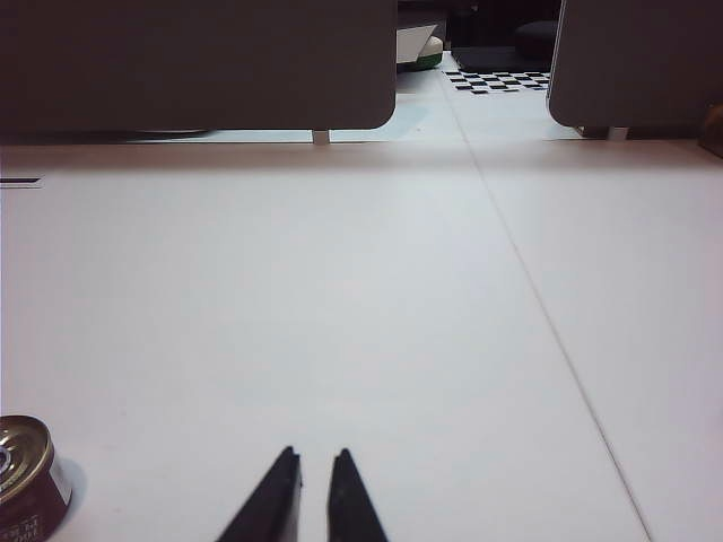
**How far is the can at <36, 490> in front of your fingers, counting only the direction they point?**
7.5 cm

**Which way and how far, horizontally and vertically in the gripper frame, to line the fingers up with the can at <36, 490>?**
Left by 13.7 cm, down by 11.7 cm

